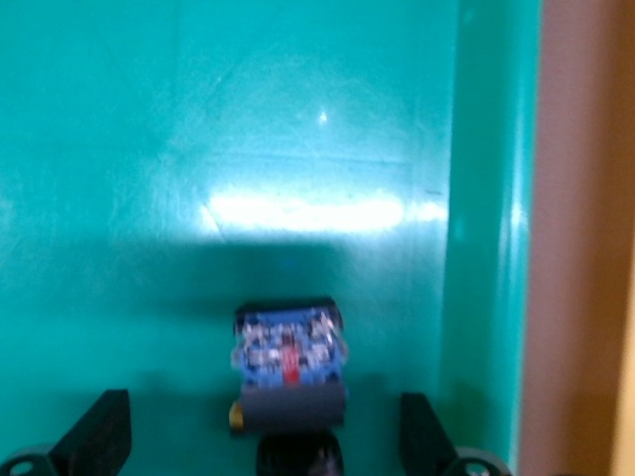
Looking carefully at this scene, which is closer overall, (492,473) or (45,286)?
(492,473)

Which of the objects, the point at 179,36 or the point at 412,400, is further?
the point at 179,36

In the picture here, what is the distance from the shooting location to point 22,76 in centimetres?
16.9

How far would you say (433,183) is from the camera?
177mm

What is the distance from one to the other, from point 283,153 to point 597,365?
145mm

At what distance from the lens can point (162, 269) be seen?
172mm

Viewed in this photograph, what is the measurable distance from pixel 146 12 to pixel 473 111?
5.03 inches

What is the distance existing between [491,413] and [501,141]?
3.66 inches

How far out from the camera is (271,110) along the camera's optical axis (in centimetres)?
17.4

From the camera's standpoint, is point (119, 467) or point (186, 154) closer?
point (119, 467)

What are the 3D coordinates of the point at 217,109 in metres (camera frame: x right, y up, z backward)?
(-0.038, 0.049, -0.173)

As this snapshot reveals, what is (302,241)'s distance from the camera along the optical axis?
0.574ft

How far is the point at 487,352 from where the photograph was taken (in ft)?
0.528

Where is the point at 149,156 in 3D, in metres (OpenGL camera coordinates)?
(-0.063, 0.031, -0.172)

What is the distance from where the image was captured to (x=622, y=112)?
17.9 centimetres

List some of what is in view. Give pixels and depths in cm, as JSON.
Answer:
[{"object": "shallow green plastic tray", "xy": [214, 128], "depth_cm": 17.3}]

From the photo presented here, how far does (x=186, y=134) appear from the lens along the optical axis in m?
0.172

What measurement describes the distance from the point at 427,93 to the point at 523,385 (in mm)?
118
